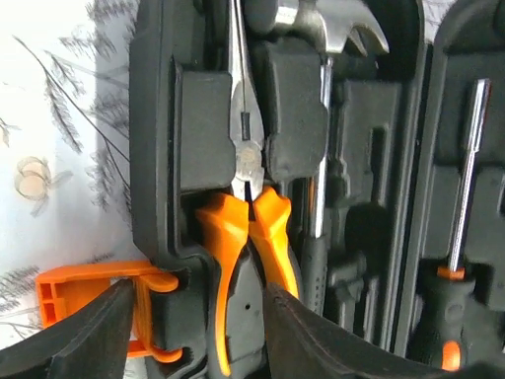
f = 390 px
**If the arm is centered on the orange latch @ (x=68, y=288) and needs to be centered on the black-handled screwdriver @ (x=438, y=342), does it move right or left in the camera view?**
right

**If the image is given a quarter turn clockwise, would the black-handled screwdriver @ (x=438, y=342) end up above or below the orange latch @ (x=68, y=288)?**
below

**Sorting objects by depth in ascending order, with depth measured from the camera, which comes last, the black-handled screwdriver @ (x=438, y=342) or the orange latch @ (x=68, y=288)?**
the black-handled screwdriver

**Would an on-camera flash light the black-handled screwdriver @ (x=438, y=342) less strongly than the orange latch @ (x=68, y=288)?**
yes

